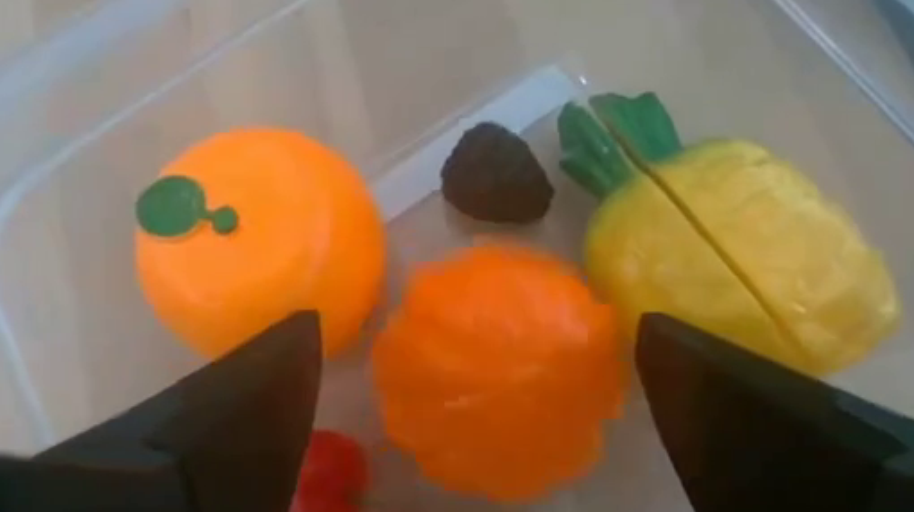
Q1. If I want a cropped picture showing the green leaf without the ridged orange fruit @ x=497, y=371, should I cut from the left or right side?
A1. right

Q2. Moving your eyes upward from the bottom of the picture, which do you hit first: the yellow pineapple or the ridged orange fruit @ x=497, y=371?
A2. the ridged orange fruit

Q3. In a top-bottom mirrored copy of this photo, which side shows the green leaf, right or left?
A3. left

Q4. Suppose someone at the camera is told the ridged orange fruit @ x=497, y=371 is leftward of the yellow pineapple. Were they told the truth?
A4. yes

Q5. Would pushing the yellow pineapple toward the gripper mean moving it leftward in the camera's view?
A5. yes

